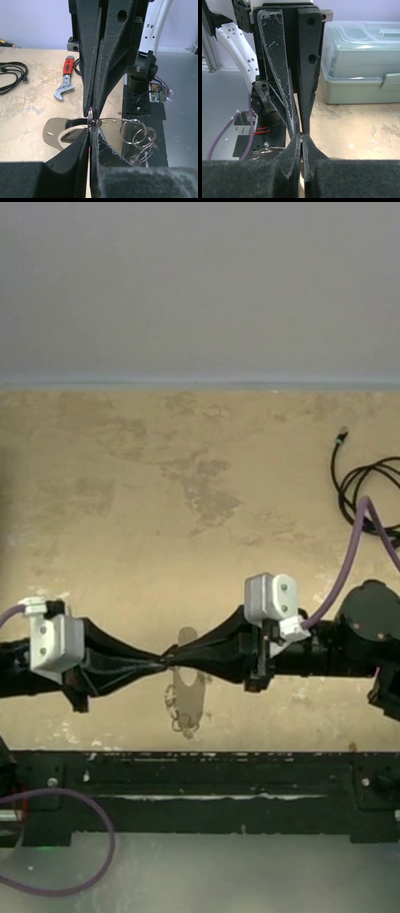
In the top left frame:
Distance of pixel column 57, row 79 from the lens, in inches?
Its depth is about 25.3 inches.
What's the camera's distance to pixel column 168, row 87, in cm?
I'd estimate 58.1 centimetres.
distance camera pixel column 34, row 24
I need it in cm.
Its depth is about 77.6 centimetres.
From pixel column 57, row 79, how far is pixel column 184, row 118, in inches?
They're about 17.4 inches apart.
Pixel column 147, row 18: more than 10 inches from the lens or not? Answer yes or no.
Yes
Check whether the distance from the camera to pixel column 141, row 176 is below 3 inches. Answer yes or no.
Yes
